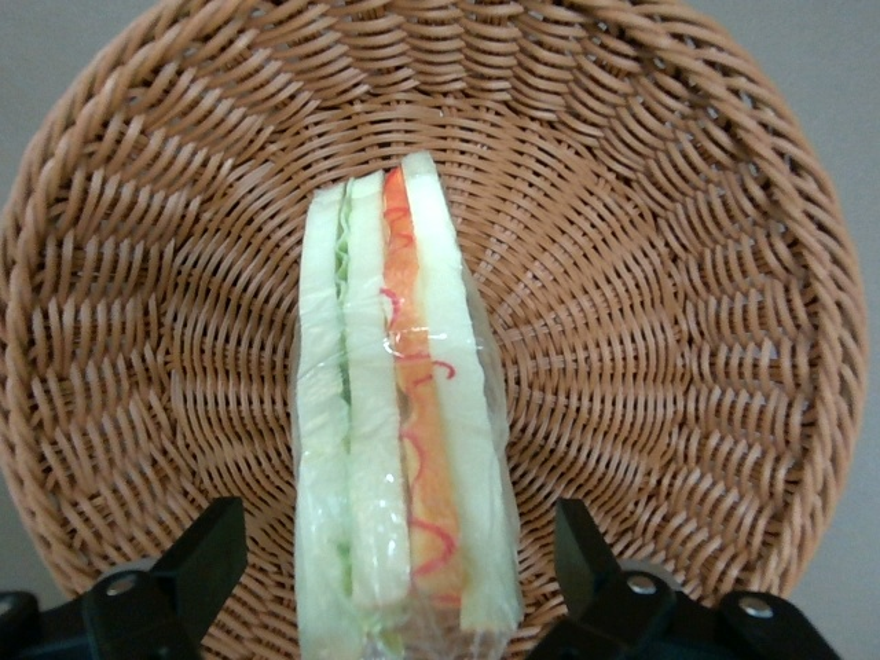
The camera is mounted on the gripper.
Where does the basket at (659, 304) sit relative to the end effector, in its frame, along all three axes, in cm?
9.8cm to the right / 5.6cm up / 5.8cm forward.

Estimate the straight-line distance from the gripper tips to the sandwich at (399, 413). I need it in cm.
5.0cm.

